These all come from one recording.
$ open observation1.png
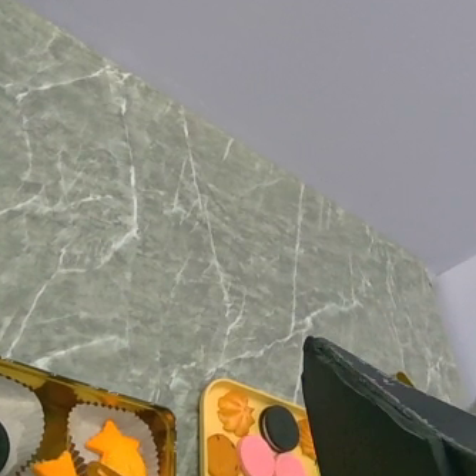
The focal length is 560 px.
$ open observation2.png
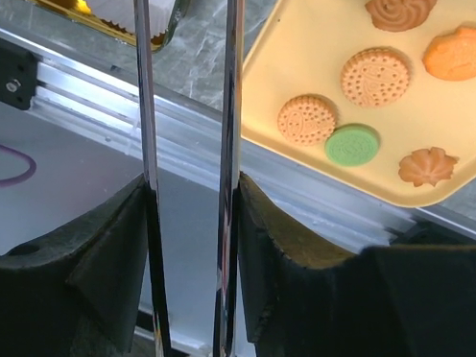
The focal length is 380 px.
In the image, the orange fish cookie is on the right.
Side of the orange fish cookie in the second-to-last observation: left.
